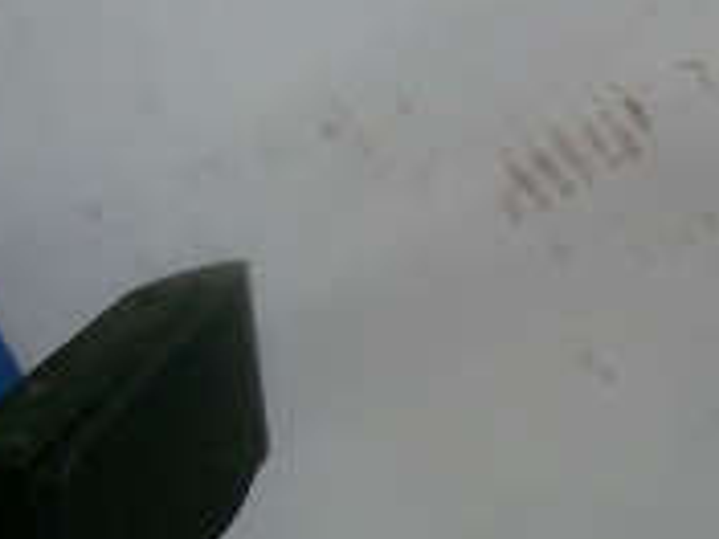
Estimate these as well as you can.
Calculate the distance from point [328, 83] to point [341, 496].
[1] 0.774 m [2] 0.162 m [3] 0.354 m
2
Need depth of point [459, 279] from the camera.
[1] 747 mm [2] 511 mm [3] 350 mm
3
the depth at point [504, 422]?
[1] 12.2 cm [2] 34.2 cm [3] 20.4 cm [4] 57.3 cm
2
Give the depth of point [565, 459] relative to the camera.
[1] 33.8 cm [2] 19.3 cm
1
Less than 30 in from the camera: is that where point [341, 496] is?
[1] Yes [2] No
1
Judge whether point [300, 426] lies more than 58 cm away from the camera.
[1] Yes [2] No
2
